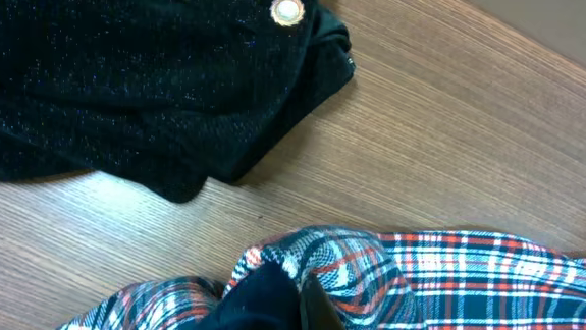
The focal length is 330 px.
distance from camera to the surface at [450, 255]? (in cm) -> The distance from the camera to the surface at [450, 255] is 27.8 centimetres.
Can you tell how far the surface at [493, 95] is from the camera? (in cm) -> Along the camera's viewing axis, the surface at [493, 95] is 31.4 centimetres out.
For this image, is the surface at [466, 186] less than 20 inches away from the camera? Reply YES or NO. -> YES
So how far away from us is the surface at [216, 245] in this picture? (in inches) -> Along the camera's viewing axis, the surface at [216, 245] is 10.3 inches out.
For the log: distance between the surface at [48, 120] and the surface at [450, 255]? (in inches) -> Taking depth into account, the surface at [48, 120] and the surface at [450, 255] are 12.4 inches apart.
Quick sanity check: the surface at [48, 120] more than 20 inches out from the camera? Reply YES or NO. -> NO
